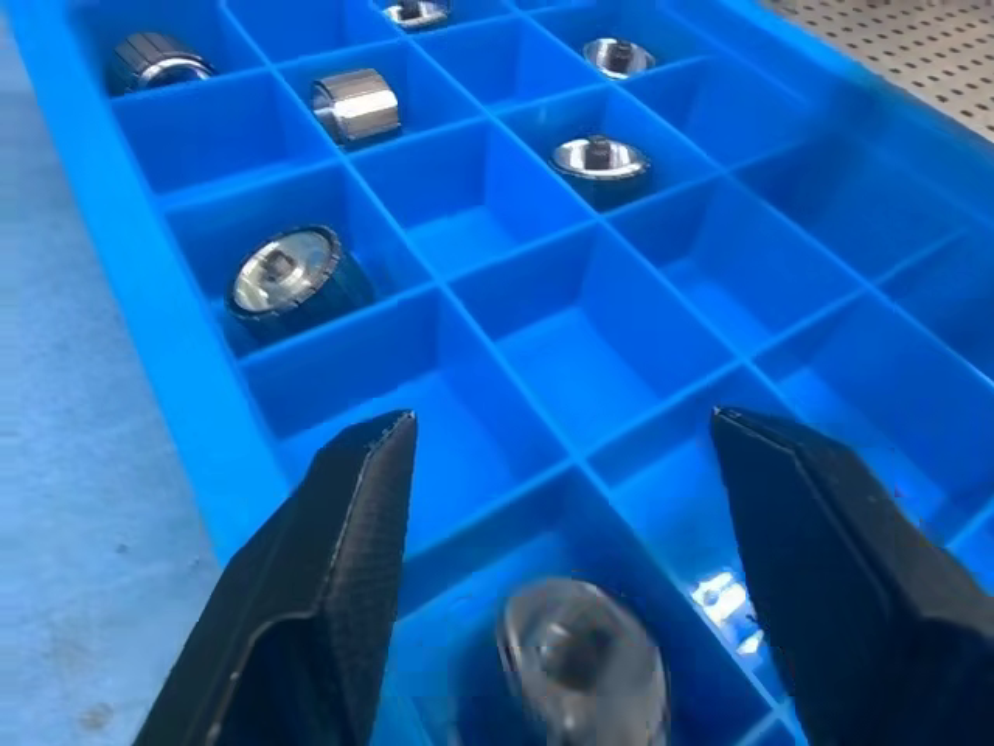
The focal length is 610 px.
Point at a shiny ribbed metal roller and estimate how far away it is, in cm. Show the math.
Position in the image: (149, 61)
Edge pixels: (109, 67), (195, 51)
Apparent span = sqrt((195 - 109)^2 + (67 - 51)^2) = 87 px
Real span: about 2.8 cm
Depth = focal length * real span / apparent span = 610 * 2.8 / 87 = 19.6 cm
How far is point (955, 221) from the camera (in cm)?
18.8
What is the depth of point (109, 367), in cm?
17.9
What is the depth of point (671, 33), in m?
0.246
